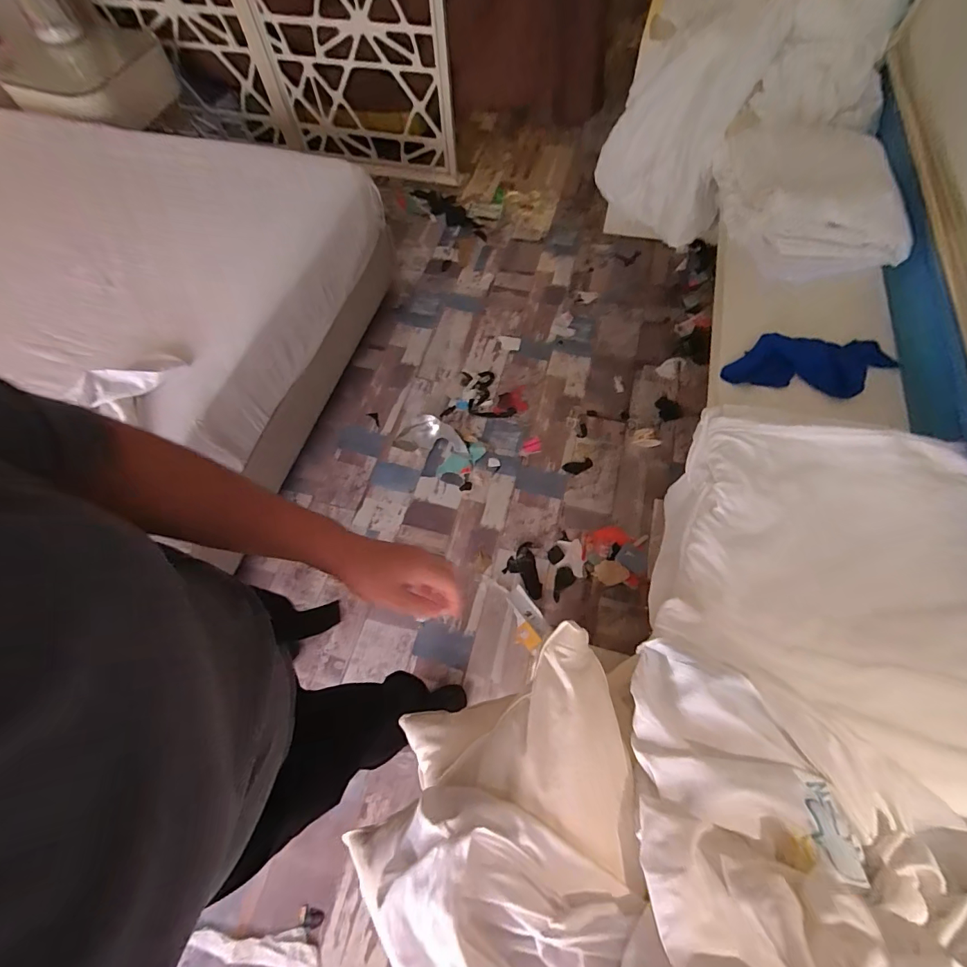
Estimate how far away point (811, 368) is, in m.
0.707
